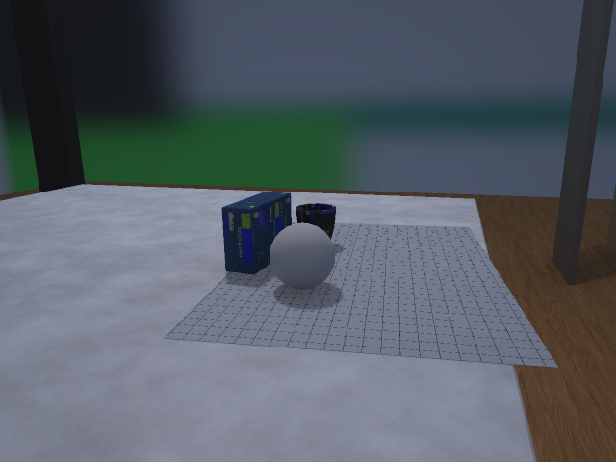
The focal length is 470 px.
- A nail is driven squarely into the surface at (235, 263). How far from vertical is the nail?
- 90°.
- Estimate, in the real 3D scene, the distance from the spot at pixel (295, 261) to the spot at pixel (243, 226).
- 10 cm.
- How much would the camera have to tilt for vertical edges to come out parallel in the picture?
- 14°.
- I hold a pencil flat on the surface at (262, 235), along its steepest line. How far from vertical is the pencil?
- 0°.
